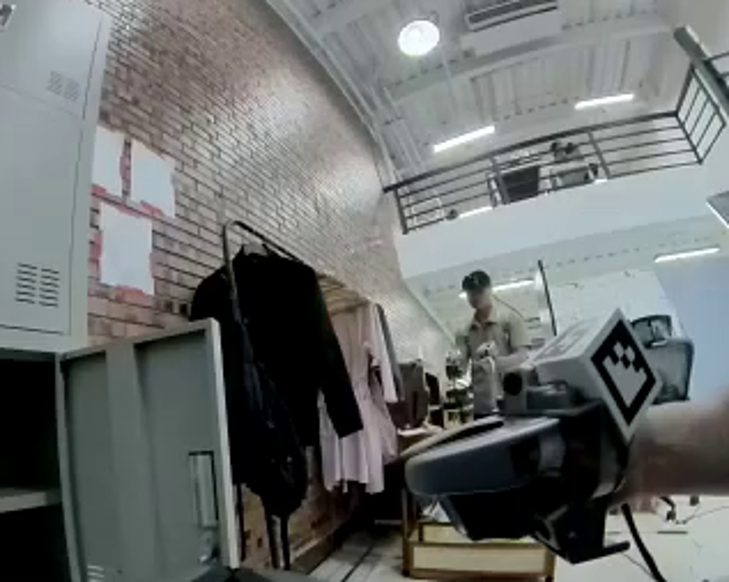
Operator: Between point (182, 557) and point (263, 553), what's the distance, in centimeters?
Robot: 114.9 centimeters
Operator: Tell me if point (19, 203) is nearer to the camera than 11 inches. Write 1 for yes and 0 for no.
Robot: 0
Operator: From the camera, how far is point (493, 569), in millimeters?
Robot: Its depth is about 1404 millimeters.
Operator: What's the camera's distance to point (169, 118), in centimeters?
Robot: About 140.0 centimeters from the camera.
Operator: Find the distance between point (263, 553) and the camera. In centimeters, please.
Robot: Depth: 113.1 centimeters.
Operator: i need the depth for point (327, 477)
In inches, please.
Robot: Estimated at 62.9 inches.
